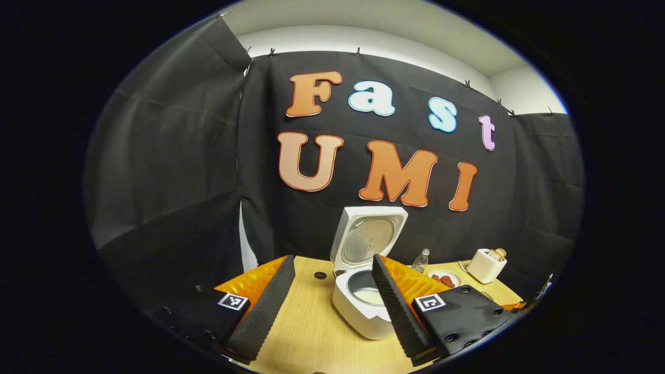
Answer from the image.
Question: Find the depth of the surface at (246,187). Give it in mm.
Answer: 839 millimetres.

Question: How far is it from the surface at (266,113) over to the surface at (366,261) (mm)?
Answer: 934 millimetres.

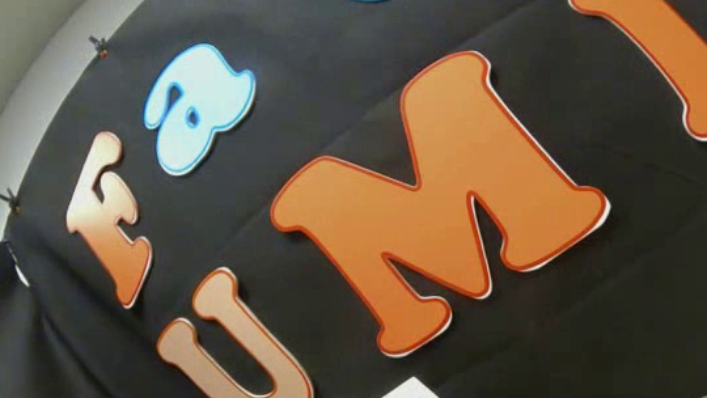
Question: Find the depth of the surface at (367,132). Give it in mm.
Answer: 531 millimetres.

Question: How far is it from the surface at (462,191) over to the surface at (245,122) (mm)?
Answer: 335 millimetres.

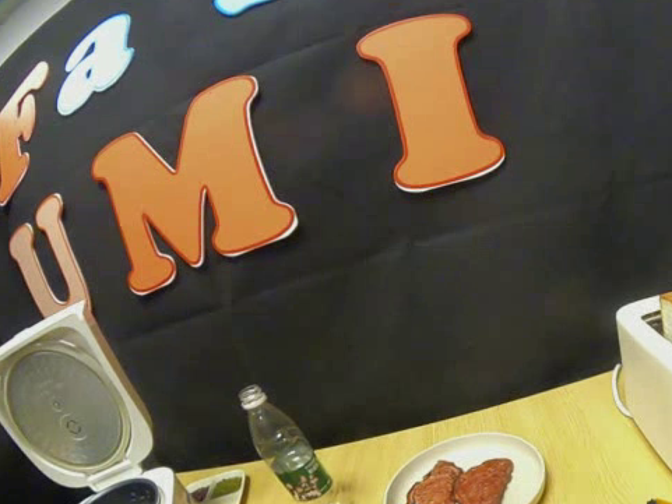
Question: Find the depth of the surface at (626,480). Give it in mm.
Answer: 316 millimetres.

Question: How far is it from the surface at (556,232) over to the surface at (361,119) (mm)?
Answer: 337 millimetres.

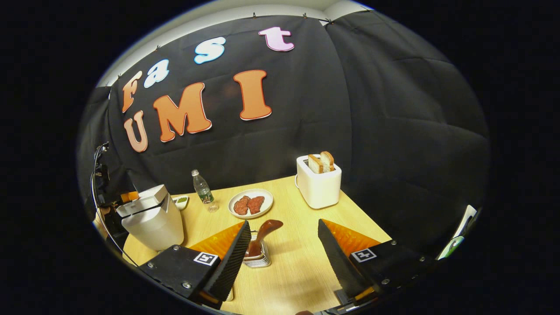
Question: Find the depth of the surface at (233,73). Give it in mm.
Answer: 544 millimetres.

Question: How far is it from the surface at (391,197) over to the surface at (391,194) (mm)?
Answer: 26 millimetres.

